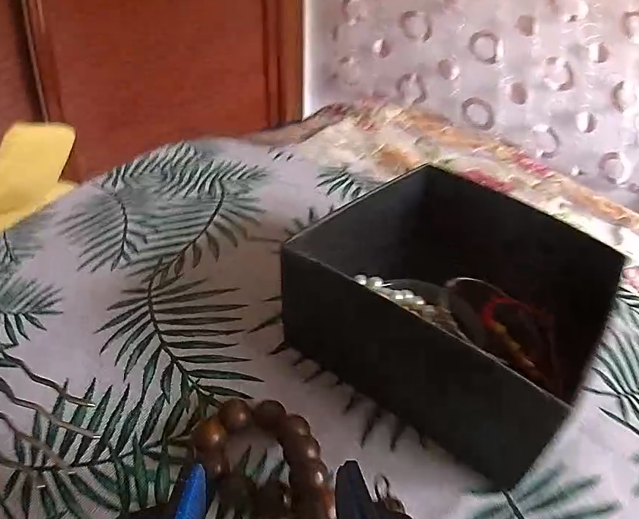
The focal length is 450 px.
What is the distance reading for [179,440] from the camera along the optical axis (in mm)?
169

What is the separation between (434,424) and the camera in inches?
6.53

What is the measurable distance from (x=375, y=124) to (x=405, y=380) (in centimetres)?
122.2

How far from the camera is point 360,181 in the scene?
1.219ft

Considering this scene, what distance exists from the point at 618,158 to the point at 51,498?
84.08 inches

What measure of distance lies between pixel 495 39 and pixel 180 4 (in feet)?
4.525

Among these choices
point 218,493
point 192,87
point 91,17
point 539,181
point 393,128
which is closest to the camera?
point 218,493

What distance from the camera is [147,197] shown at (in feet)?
1.151

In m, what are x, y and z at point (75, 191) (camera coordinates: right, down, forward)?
(-0.217, -0.072, 0.366)

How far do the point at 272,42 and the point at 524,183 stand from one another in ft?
2.670

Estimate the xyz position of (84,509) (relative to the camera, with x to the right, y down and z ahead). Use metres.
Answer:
(-0.091, 0.094, 0.138)

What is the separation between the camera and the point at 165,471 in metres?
0.156

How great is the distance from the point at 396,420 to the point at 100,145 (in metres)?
0.932

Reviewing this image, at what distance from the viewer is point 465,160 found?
122.2 centimetres

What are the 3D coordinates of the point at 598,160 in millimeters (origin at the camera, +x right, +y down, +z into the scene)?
(1222, -502, 1694)

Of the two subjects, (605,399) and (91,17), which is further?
(91,17)

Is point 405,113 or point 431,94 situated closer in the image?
point 405,113

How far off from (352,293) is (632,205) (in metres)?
2.073

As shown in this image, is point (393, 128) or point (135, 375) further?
point (393, 128)

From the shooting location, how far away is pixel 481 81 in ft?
6.079

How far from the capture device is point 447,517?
0.145 metres

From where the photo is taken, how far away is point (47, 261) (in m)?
0.278

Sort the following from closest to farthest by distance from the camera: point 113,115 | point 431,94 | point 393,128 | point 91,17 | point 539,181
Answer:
point 91,17, point 113,115, point 539,181, point 393,128, point 431,94
